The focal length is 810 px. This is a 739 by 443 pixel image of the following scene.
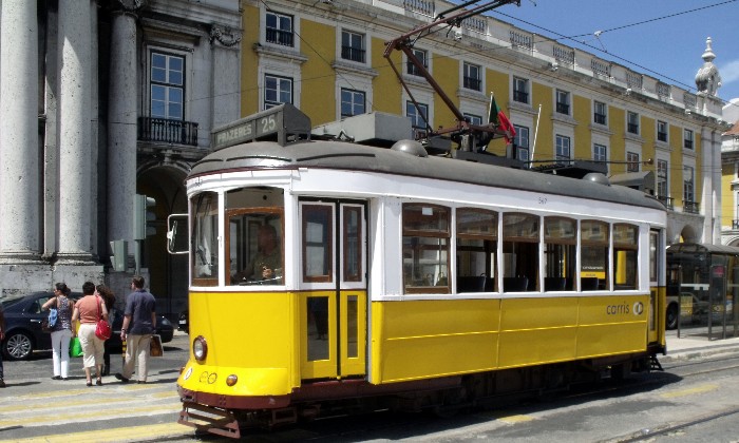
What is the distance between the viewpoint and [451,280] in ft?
29.3

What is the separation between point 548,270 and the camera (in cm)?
1024

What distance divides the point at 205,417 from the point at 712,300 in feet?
52.9

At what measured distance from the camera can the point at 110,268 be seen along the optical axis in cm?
2339

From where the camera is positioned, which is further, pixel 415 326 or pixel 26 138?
pixel 26 138

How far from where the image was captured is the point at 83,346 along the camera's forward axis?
12.4 metres

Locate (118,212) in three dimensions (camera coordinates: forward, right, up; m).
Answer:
(23.77, -7.31, 0.26)

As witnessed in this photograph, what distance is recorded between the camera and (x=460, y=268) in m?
9.12

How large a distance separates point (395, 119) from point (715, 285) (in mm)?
13740

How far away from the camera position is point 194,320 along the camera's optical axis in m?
8.47

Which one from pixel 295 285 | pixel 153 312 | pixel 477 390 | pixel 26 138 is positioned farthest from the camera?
pixel 26 138

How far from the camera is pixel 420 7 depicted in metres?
31.6

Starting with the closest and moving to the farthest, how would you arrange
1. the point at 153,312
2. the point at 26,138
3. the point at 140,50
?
the point at 153,312 → the point at 26,138 → the point at 140,50

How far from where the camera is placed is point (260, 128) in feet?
28.3

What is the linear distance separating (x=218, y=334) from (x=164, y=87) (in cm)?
1889

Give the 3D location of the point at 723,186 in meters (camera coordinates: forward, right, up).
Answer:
(63.56, 27.63, 2.76)

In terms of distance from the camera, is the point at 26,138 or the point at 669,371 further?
the point at 26,138

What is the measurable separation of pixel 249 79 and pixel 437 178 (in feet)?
62.4

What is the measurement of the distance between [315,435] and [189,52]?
19397 millimetres

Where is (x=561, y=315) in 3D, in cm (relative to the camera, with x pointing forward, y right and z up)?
(1040, 244, -121)

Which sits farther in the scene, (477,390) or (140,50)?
(140,50)

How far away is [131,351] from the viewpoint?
12.5 metres

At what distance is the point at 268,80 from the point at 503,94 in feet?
39.9
